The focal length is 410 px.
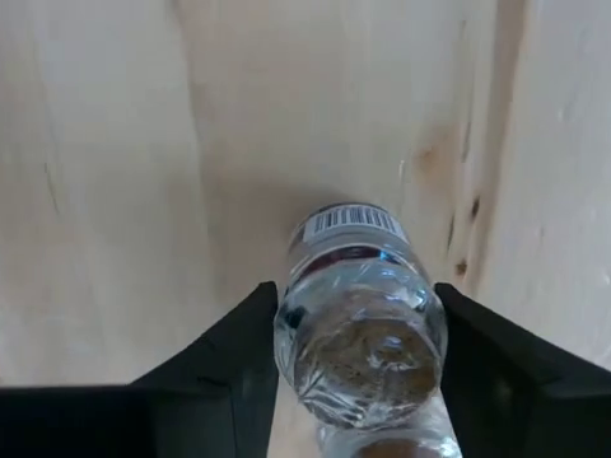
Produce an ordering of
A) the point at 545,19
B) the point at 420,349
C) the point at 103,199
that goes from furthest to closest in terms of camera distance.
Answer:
the point at 103,199, the point at 545,19, the point at 420,349

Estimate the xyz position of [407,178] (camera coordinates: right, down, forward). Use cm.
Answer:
(3.3, -1.6, 13.1)

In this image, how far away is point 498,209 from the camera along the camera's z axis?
0.439ft

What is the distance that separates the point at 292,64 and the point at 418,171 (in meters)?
0.05

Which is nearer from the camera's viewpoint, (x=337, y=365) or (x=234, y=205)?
(x=337, y=365)

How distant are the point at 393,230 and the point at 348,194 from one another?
2.3 cm

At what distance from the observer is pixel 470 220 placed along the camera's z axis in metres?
0.14

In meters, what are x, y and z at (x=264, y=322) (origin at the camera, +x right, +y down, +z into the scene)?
(-0.008, 0.019, 0.083)

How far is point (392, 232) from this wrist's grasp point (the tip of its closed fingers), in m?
0.02

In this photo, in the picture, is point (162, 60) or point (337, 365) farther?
point (162, 60)

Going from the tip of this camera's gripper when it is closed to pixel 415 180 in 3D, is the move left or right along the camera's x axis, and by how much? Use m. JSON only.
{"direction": "right", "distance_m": 0.022}

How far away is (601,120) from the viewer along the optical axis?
124 millimetres

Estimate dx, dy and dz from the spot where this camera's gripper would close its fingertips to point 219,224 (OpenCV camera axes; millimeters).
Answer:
(-42, -21, 30)

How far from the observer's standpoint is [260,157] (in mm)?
131

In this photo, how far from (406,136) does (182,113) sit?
6.9cm

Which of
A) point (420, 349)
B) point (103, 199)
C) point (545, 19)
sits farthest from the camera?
point (103, 199)

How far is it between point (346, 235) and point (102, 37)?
91 mm

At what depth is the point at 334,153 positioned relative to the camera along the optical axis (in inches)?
5.10

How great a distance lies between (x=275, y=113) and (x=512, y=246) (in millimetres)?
90

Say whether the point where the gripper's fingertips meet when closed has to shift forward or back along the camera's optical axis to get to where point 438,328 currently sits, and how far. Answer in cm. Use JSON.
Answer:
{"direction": "back", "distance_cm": 2.4}

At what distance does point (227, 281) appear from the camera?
14.5cm

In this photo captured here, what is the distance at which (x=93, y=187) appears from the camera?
0.14 m

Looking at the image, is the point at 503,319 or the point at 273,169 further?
the point at 273,169

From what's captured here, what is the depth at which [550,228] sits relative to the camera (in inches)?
5.33

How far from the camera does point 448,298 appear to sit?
0.09 metres

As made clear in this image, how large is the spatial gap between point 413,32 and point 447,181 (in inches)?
1.80

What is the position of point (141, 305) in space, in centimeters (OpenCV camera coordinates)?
(-5.9, 2.8, 14.9)
